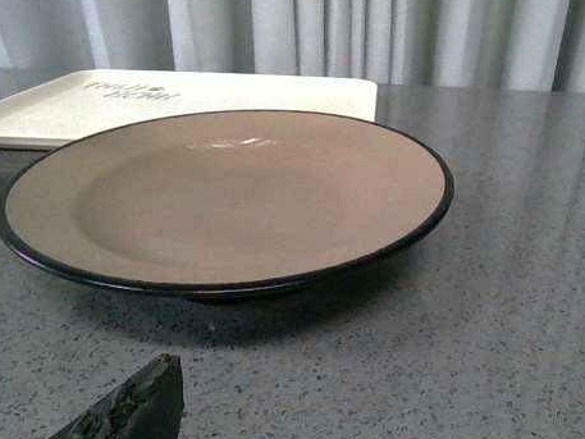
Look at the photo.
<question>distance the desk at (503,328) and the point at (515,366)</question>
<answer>26 mm</answer>
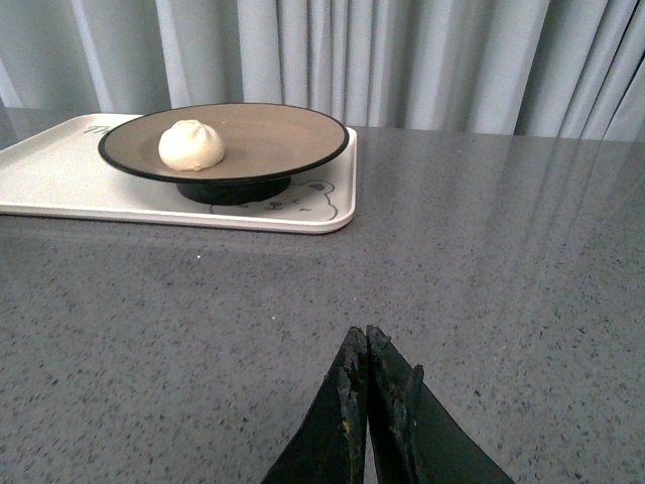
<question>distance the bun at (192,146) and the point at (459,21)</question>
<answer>396 mm</answer>
